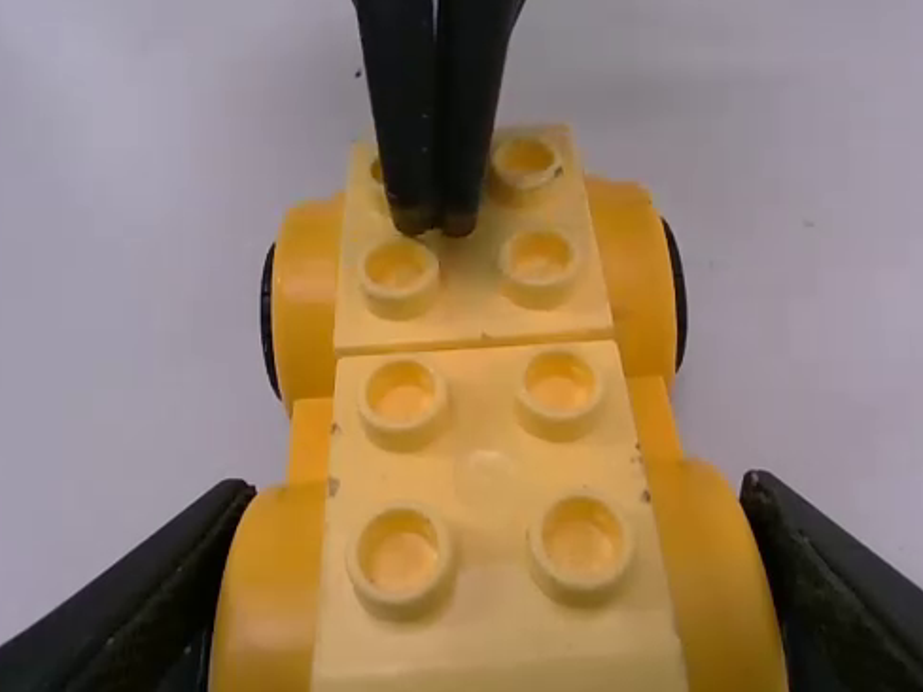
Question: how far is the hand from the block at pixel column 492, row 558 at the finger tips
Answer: 29 millimetres

